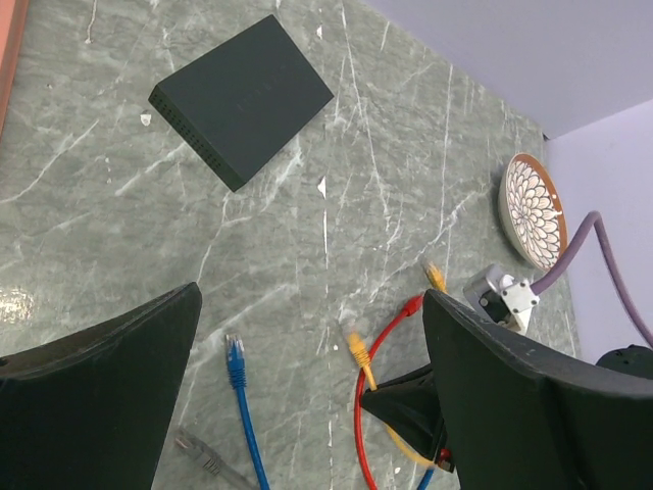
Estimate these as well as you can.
Q: How far would my fingertips travel in a straight line to get to the black box at (237, 102) (centimetres)? Answer in a sentence.
A: Right now, the black box at (237, 102) is 24.9 cm from the gripper tips.
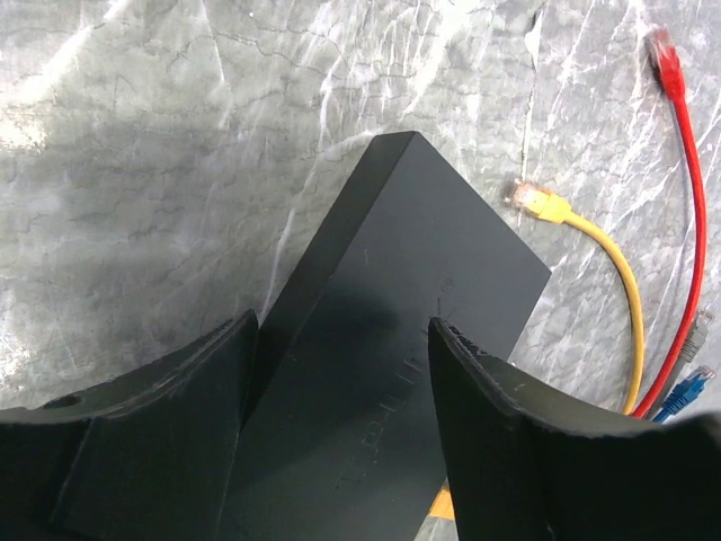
Q: How far would my fingertips travel in a straight line to get to the red plug at (661, 50) (centimetres)? Answer in a sentence.
A: Right now, the red plug at (661, 50) is 26.0 cm from the gripper tips.
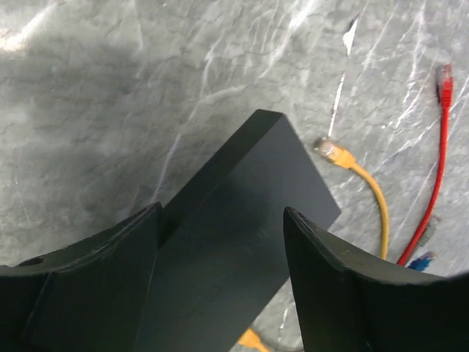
Q: How far would my fingertips travel in a straight line to get to the yellow plug at (250, 340) (centimetres)? Answer in a sentence.
A: Right now, the yellow plug at (250, 340) is 12.4 cm from the gripper tips.
